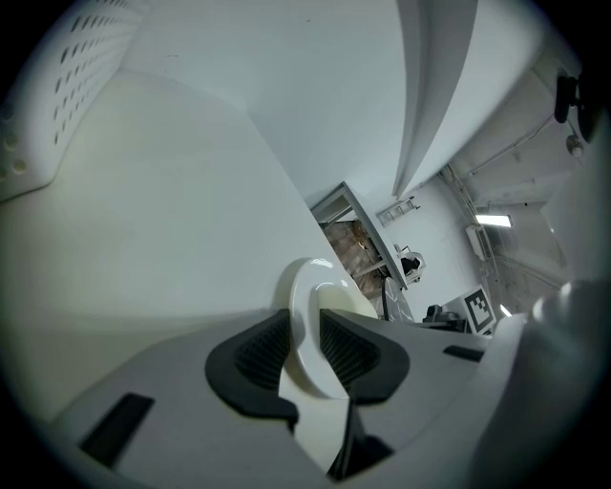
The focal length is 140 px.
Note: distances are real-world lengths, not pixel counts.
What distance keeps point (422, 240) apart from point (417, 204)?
3.640 ft

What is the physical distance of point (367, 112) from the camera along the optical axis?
486 mm

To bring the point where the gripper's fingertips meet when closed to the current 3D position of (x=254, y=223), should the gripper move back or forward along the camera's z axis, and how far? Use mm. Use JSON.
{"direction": "forward", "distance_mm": 31}

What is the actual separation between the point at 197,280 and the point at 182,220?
1.81 inches

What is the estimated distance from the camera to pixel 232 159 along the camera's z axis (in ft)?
0.531

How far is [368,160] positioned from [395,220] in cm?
397.0

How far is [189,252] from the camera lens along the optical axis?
0.266 feet

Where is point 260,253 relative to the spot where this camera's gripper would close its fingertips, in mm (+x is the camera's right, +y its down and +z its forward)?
(-50, -42, 18)

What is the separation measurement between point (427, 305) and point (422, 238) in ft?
7.367

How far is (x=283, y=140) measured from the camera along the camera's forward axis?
471mm

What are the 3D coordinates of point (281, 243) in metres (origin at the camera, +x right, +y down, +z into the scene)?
(-0.027, 0.003, 0.157)

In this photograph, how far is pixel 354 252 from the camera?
2.788 meters

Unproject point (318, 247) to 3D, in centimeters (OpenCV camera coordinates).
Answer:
(1.9, 1.1, 21.0)

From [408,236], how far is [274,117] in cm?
491.8

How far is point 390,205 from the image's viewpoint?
4137 mm

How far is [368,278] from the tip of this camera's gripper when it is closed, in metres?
3.006

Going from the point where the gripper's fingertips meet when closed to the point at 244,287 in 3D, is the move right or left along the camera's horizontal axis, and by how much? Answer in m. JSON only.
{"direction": "left", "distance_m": 0.053}

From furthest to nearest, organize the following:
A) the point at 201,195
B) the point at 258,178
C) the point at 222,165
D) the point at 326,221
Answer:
the point at 326,221 > the point at 258,178 > the point at 222,165 > the point at 201,195

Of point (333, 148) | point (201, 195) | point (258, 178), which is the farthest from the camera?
point (333, 148)

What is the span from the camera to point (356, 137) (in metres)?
0.637

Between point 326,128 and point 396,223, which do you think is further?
point 396,223

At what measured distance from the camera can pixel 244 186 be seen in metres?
0.156

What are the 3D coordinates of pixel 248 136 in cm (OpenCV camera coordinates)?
(-11.0, -20.2, 23.2)

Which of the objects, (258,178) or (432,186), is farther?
(432,186)

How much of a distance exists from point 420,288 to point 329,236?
4037 millimetres

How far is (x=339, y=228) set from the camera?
2790mm

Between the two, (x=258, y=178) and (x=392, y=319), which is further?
(x=392, y=319)
